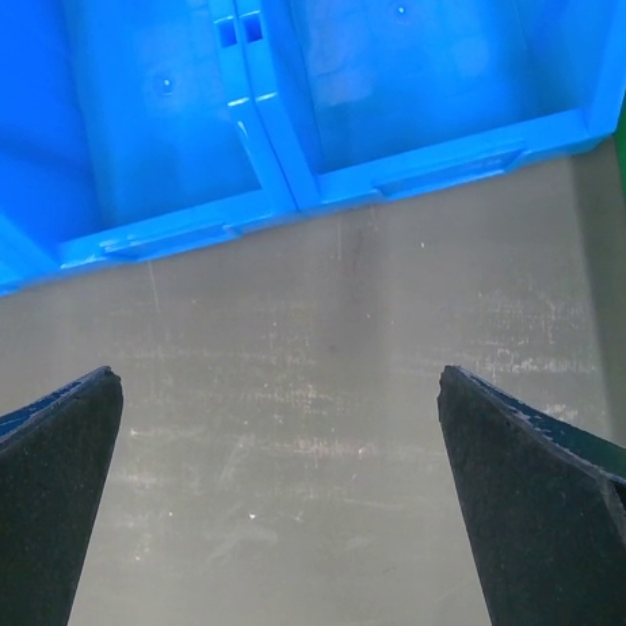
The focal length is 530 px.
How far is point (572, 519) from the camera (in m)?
0.081
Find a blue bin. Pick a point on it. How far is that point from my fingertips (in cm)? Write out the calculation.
Where the fingertips would meet: pixel (279, 377), depth ≈ 14.9 cm
Blue bin: pixel (399, 84), depth ≈ 31.1 cm
Forward = object depth - fingertip depth = 31.1 - 14.9 = 16.2 cm
Right of the fingertips ≈ 6.6 cm
Down from the fingertips ≈ -15.0 cm
Distance = √(forward² + right² + down²) = √(16.2² + 6.6² + (-15.0)²) = 23.0 cm
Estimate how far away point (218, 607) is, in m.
0.336
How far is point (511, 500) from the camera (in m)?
0.102
